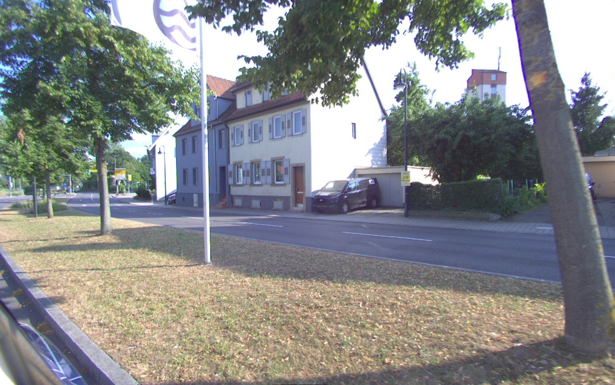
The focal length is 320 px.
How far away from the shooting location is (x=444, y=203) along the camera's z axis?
566 inches

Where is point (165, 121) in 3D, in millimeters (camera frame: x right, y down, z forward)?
(-3921, -1926, 9120)

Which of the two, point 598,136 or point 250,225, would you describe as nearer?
point 250,225

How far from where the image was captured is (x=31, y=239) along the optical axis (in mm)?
10195

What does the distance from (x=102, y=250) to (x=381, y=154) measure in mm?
21017

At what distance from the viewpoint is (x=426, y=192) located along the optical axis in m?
14.9

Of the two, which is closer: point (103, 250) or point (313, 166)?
point (103, 250)

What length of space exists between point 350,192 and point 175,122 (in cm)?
1130

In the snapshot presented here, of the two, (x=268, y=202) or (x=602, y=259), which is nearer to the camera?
(x=602, y=259)

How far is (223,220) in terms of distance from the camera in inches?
681

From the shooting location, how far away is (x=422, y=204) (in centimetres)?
1506

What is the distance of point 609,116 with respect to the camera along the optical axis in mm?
31378

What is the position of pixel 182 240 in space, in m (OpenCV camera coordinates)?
(-3.31, 1.31, 8.78)

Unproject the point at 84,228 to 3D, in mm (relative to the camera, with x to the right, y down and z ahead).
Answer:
(-8713, 1448, 12765)

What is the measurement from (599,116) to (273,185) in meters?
34.8

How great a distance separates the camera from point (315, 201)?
18379 mm

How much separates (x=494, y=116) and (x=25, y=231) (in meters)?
19.5

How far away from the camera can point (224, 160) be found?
2653 centimetres

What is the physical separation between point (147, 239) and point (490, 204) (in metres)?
12.8

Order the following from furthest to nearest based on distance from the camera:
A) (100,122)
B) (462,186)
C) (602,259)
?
(462,186), (100,122), (602,259)

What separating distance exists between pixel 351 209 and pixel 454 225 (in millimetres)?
6757

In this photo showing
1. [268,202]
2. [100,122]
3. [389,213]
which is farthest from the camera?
[268,202]

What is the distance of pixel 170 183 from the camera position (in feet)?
151
